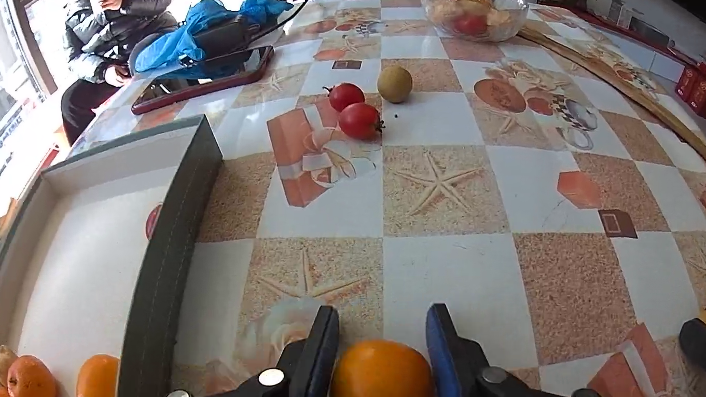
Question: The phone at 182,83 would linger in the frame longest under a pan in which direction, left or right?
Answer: left

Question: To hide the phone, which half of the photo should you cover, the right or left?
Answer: left

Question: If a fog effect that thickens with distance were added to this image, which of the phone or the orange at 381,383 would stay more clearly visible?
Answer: the orange

